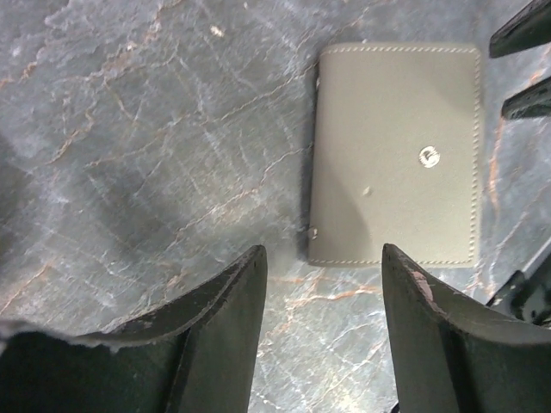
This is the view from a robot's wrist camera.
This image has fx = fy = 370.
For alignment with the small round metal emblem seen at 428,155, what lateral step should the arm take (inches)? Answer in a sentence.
Measured sideways from the fingers, the position of the small round metal emblem seen at 428,155 is 1.9 inches right.

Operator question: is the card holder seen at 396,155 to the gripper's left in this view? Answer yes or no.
No.

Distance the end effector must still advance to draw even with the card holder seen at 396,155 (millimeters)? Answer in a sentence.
In the pointing direction, the distance still to close between the jaws and the card holder seen at 396,155 is 48 millimeters.

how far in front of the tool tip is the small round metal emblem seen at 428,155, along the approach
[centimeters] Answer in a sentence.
The axial distance from the jaws to the small round metal emblem seen at 428,155 is 4.8 centimeters.

